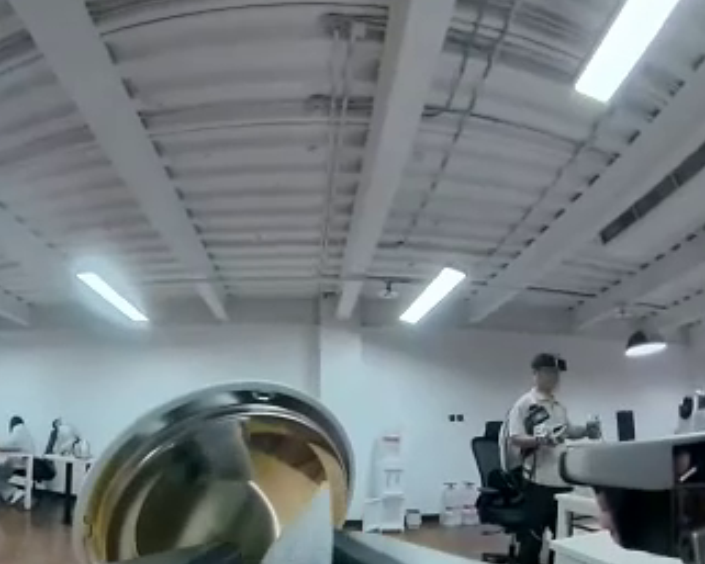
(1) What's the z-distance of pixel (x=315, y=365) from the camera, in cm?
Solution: About 402.5 cm.
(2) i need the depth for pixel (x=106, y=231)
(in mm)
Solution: About 2622 mm.
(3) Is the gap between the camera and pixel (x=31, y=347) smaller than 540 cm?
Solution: Yep.
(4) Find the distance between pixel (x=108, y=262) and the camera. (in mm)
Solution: About 3047 mm.
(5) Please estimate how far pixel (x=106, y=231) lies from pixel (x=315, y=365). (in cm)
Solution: About 277.3 cm.
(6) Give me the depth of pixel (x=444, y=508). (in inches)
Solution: About 131.6 in.
